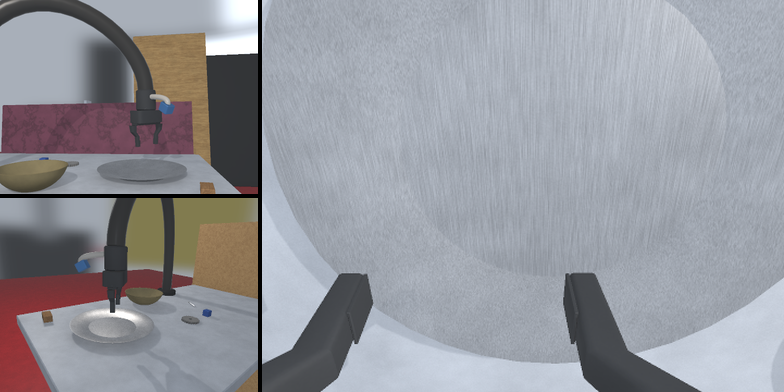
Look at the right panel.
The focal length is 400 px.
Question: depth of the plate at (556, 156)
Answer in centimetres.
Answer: Approximately 17.2cm

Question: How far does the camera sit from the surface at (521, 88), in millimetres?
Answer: Approximately 157mm

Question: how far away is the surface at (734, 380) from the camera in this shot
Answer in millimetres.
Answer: Approximately 256mm

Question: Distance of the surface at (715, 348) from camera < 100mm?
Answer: No

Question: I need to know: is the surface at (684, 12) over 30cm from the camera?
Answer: No

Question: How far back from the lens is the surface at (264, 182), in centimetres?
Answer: Approximately 17.8cm

